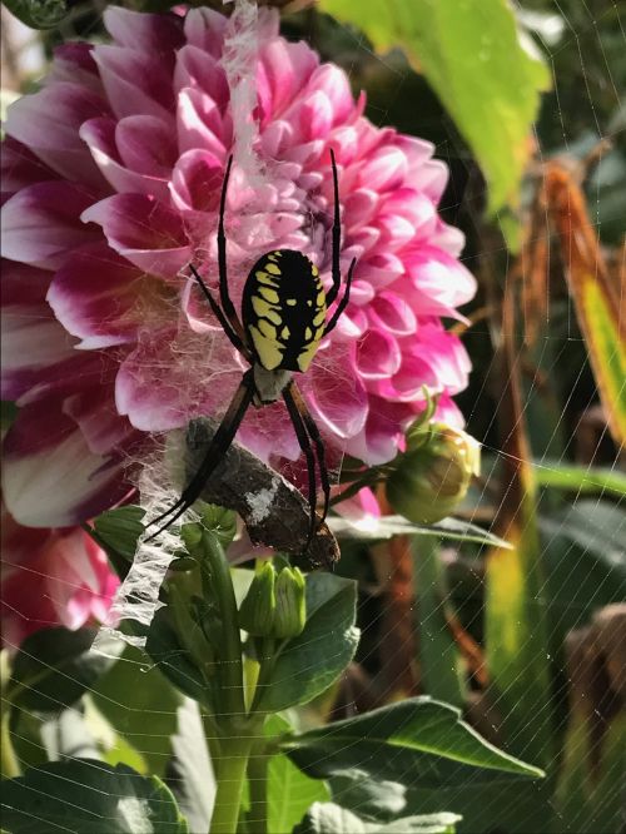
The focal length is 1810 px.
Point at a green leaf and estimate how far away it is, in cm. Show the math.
Pixel: (403, 748)
Endpoints: (281, 743), (541, 773)
Apparent size = √((541 - 281)² + (773 - 743)²) = 262 px
Actual size ≈ 5.5 cm
Distance = focal length × actual size / apparent size = 1810 × 5.5 / 262 = 38.0 cm
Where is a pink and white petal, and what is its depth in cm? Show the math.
Pixel: (175, 381)
Endpoints: (115, 402), (236, 360)
Apparent size = √((236 - 115)² + (402 - 360)²) = 128 px
Actual size ≈ 2.1 cm
Distance = focal length × actual size / apparent size = 1810 × 2.1 / 128 = 29.7 cm
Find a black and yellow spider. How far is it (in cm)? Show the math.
Pixel: (273, 350)
Endpoints: (307, 549), (333, 154)
Apparent size = √((333 - 307)² + (549 - 154)²) = 396 px
Actual size ≈ 6.6 cm
Distance = focal length × actual size / apparent size = 1810 × 6.6 / 396 = 30.2 cm
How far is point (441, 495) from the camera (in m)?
0.349
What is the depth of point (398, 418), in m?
0.343
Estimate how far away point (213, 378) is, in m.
0.307
